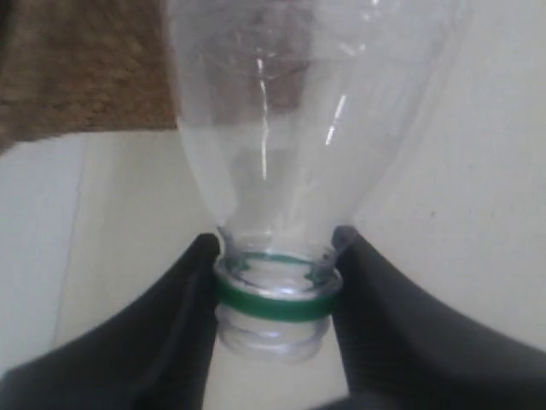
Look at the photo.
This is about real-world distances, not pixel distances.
The spot at pixel <98, 140> lies at a distance from the spot at pixel <184, 196> of about 14 cm.
Of the spot at pixel <530, 95> and the spot at pixel <90, 373>, the one farther from the camera is the spot at pixel <530, 95>.
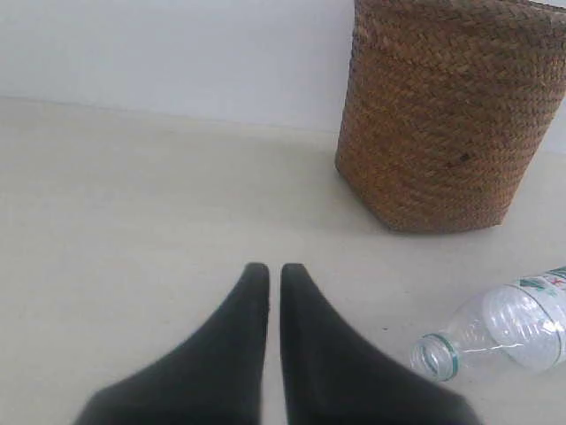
The spot at pixel <496, 372> lies at a distance from the spot at pixel <170, 52> of about 51 cm.
Of the spot at pixel <496, 372> and the spot at pixel <390, 219>, the one farther from the camera is the spot at pixel <390, 219>.
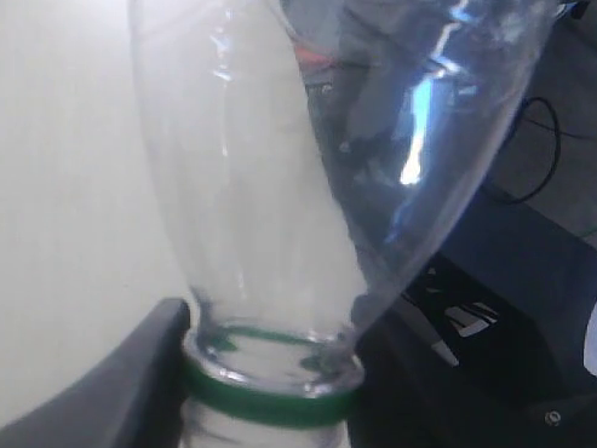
The spot at pixel <120, 10> lies at a distance from the spot at pixel <107, 283> of about 32 cm.
Of the spot at pixel <107, 283> and the spot at pixel <120, 10>, the one farther from the camera is the spot at pixel <120, 10>.
